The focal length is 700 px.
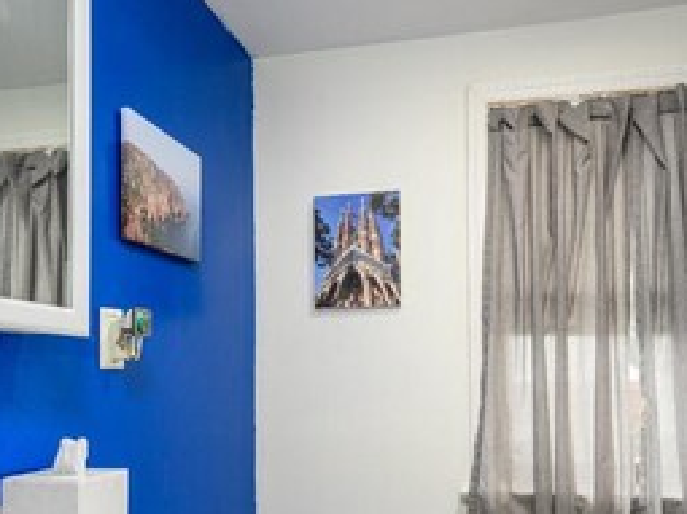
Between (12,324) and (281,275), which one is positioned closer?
(12,324)

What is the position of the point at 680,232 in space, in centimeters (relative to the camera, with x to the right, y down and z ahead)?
(101, -5, 212)

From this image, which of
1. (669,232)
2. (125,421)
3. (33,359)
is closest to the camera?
(33,359)

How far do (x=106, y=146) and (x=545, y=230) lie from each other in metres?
1.32

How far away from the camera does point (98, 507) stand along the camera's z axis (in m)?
1.23

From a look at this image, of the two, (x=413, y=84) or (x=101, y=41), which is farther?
(x=413, y=84)

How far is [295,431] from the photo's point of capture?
2389 mm

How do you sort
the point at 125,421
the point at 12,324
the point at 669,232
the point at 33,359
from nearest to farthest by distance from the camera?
the point at 12,324 < the point at 33,359 < the point at 125,421 < the point at 669,232

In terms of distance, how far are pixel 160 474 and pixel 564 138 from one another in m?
1.59

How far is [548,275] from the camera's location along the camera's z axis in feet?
7.28

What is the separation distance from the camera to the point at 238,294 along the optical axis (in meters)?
2.38

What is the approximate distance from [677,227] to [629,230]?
14 cm

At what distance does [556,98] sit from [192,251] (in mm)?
1261

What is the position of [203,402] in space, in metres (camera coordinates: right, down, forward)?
(-0.42, 0.45, 2.05)

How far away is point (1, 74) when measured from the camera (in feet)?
4.11

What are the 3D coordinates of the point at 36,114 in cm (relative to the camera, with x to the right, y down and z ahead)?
(-55, -24, 133)

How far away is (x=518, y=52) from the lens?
2433 millimetres

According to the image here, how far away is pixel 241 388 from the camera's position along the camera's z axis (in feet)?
7.66

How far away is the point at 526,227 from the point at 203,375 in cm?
112

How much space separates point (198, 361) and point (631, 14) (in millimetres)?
1738

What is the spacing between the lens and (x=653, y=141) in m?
2.20

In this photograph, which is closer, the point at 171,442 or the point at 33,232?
the point at 33,232

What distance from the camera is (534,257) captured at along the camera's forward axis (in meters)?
2.23
